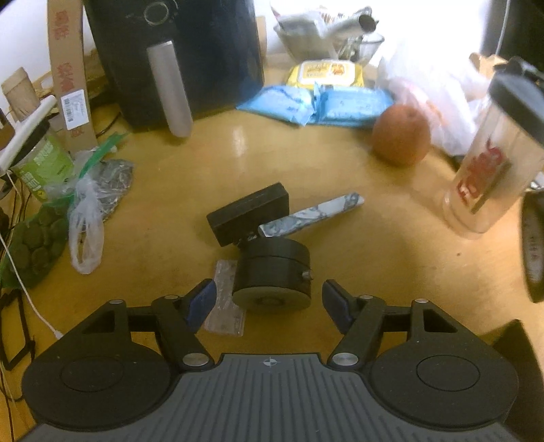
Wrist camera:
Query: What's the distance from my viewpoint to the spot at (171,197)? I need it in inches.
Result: ~11.2 in.
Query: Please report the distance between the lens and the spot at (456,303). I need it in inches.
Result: ~7.5 in.
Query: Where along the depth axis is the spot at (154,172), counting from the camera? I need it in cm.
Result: ~31.2 cm.
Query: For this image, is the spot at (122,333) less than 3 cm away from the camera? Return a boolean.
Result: False
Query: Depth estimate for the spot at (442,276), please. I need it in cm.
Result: ~20.8 cm.
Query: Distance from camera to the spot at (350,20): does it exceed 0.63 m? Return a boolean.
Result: False
